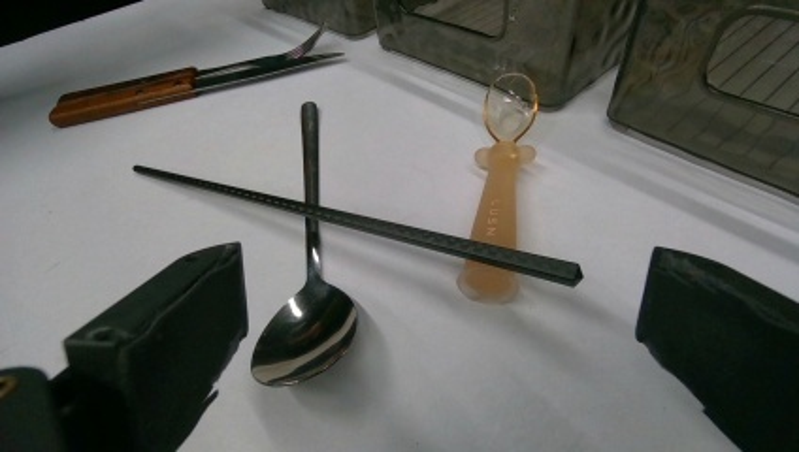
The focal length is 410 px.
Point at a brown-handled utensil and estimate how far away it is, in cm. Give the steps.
Pixel: (87, 106)
Edge pixels: (49, 117), (313, 46)
Span in pixels = √((313 − 49)² + (117 − 46)²) = 273 px
True span ≈ 18.7 cm
Depth = focal length × true span / span in pixels = 410 × 18.7 / 273 = 28.1 cm
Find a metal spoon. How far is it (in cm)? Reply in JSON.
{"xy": [309, 332], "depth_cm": 12.9}
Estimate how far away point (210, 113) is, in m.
0.27
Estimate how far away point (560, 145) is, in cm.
19.9
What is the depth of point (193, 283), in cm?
6.8
